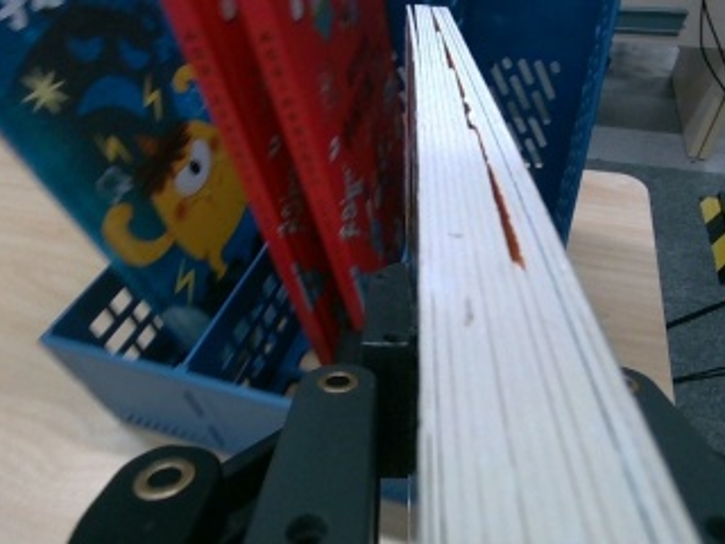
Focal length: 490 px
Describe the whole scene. A black gripper holds a thick white-edged book or board in front of a blue plastic organizer on a light wooden table. Red books and a blue book with a yellow cartoon monster stand in the organizer. A grey floor with some cables and a yellow and black striped marking is visible on the right.
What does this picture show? It shows a black gripper holding a pale, layered, book-like object next to a blue organizer with colorful children's books in it.
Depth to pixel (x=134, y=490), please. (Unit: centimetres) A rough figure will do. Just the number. 6
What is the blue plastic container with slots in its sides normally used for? Holding and organizing items
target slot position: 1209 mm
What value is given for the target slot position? The target slot position is given as 1209 mm.
